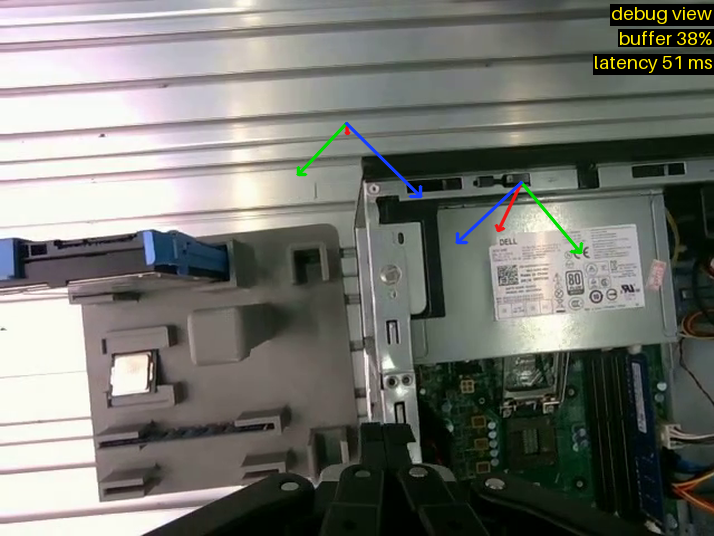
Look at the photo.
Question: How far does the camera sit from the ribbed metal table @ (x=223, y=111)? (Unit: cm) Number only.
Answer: 38.4

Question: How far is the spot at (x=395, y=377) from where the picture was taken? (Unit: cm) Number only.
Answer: 20.5

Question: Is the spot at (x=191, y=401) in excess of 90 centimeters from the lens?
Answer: No.

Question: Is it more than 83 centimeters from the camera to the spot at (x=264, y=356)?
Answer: No.

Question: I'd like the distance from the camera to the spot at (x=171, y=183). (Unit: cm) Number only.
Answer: 38.0

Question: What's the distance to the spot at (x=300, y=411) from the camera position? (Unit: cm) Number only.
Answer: 36.7

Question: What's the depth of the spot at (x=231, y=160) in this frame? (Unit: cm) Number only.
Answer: 38.2

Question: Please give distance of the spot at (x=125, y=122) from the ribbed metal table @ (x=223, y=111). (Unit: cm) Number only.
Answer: 8.6

